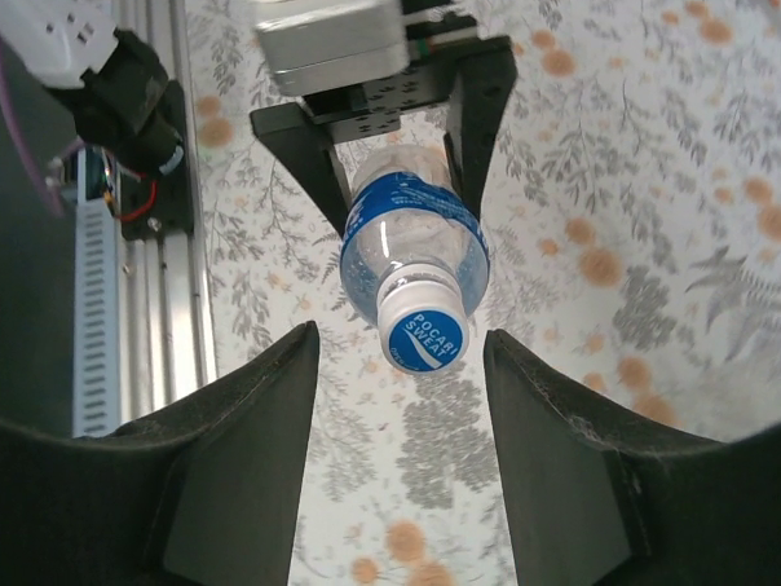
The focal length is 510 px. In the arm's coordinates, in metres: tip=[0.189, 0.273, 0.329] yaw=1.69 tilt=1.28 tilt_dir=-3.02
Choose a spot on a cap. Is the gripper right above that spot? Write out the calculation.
Cap: at (424, 335)
Where the gripper would land: (401, 352)
Offset right in the picture ≈ 0.007 m
Offset up in the picture ≈ 0.005 m
Picture right, in the arm's axes = (cos(yaw), sin(yaw)) = (cos(1.69), sin(1.69)) = (-0.119, 0.993)
Picture up, in the arm's axes = (-sin(yaw), cos(yaw)) = (-0.993, -0.119)
Move = offset right × picture right + offset up × picture up = 0.007 × (-0.119, 0.993) + 0.005 × (-0.993, -0.119) = (-0.006, 0.006) m
Goal = tip + move = (0.189, 0.273) + (-0.006, 0.006) = (0.183, 0.279) m
Length of the move = √((-0.006)² + 0.006²) = 0.008 m
Lined up (within 0.02 m)? 0.008 < 0.02, so yes
